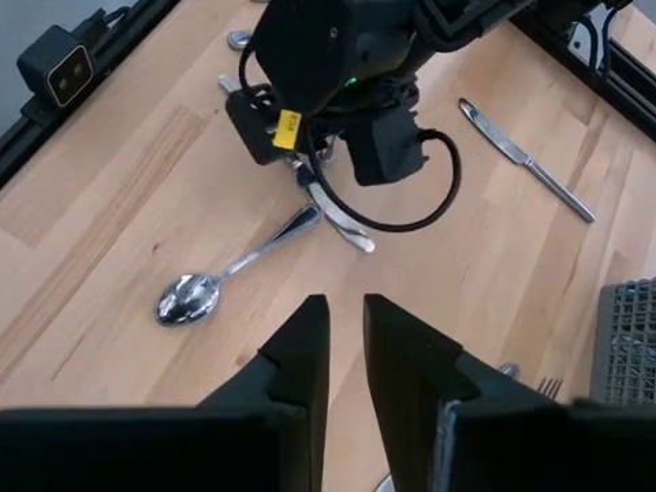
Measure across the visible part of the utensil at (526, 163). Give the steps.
Real span: about 21.7 cm
Edges: (459, 104), (592, 221)
Span in pixels = sqrt((592 - 459)^2 + (221 - 104)^2) = 177 px
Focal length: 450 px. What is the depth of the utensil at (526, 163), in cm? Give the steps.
Distance = focal length * real span / span in pixels = 450 * 21.7 / 177 = 55.2 cm
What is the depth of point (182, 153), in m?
0.404
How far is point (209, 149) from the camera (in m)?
0.413
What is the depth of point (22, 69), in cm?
33.1
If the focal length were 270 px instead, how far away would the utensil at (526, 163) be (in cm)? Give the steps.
Distance = focal length * real span / span in pixels = 270 * 21.7 / 177 = 33.1 cm
